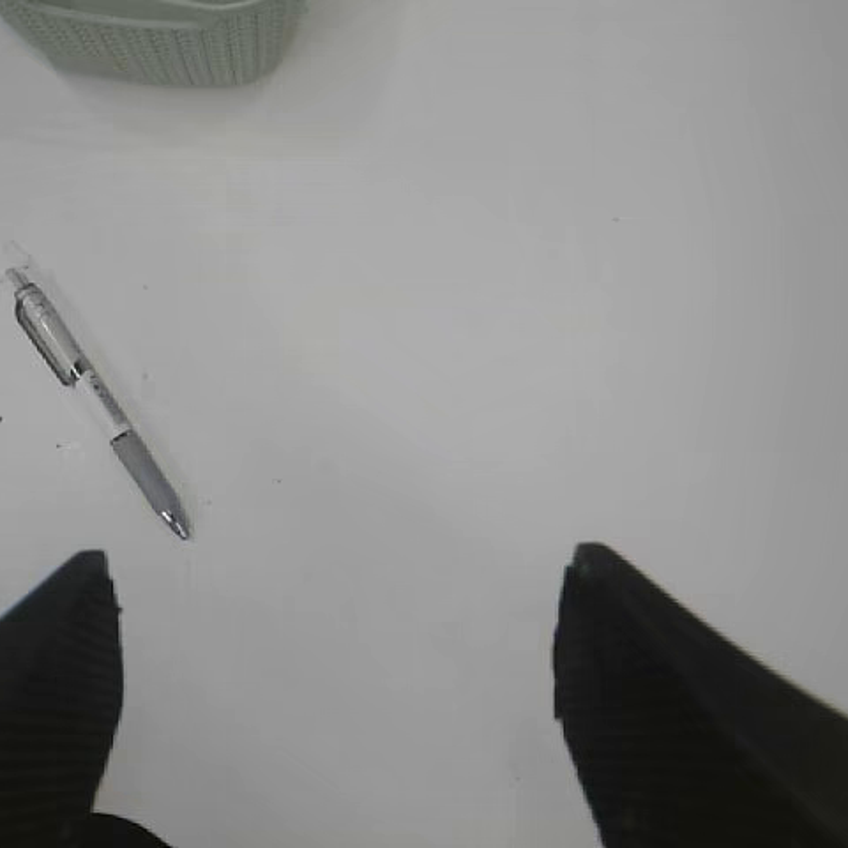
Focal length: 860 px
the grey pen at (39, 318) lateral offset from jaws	5 inches left
